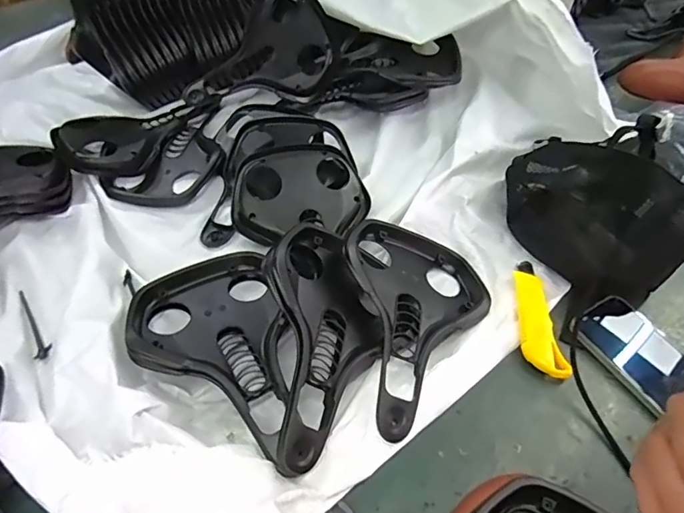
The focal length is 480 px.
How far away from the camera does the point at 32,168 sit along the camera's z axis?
0.633 meters

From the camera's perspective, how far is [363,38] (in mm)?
763

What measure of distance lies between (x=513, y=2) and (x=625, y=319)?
431mm

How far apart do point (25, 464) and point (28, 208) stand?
1.109 ft

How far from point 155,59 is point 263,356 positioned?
1.666 feet

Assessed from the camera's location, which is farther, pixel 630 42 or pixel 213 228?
pixel 630 42

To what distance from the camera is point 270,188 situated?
0.631m

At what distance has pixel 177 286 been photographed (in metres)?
0.530

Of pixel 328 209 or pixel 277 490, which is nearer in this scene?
pixel 277 490

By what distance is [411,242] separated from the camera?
0.585m

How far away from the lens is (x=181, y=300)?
525mm

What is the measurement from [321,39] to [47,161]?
422 mm

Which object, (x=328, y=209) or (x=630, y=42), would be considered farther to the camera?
(x=630, y=42)

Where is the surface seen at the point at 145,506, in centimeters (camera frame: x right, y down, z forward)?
(-15.2, 19.3, 37.1)

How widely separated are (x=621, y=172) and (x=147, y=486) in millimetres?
570

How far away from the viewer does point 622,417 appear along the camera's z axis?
0.474 metres

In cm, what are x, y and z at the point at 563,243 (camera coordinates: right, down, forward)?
(25.5, -1.5, 55.4)

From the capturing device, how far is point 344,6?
0.763 metres

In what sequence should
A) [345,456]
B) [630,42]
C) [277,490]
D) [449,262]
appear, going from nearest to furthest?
1. [277,490]
2. [345,456]
3. [449,262]
4. [630,42]

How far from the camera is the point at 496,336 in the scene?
0.521 m

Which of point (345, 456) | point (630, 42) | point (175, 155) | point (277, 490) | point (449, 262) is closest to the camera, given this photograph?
point (277, 490)

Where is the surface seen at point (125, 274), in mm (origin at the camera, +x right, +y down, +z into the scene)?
(-252, 21, 560)

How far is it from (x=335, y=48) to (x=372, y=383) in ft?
1.697
